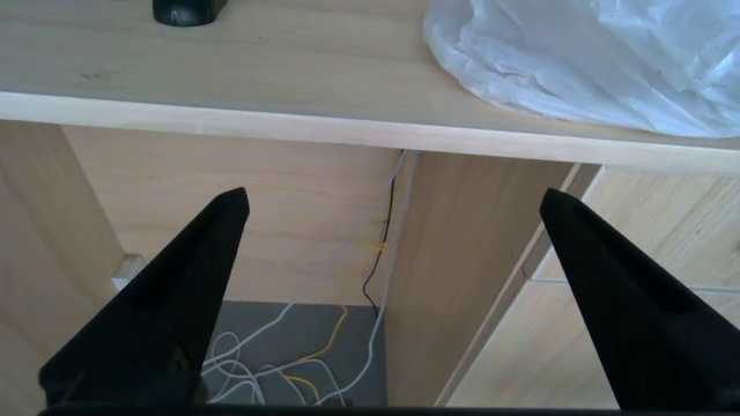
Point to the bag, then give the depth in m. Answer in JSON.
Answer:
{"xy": [590, 58], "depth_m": 0.235}

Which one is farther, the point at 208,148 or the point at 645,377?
the point at 208,148

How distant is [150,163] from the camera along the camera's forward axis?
31.31 inches

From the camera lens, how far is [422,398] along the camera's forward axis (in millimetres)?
674

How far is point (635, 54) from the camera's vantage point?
0.22m

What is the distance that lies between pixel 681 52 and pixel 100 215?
1.04m

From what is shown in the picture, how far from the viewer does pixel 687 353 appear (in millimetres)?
70

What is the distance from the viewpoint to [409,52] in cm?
30.9

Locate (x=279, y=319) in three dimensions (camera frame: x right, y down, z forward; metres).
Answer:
(-0.263, 0.307, 1.122)

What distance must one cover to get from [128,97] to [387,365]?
3.087 feet

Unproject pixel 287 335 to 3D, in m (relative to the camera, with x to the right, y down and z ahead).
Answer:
(-0.233, 0.347, 1.096)

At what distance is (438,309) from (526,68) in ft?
1.41

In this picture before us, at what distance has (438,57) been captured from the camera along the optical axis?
284 millimetres

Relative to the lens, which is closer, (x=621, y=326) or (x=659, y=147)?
(x=621, y=326)

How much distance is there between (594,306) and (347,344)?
3.451 ft

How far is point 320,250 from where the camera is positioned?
100.4 centimetres

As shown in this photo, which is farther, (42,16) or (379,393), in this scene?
(379,393)

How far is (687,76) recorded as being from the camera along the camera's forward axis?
0.22 meters
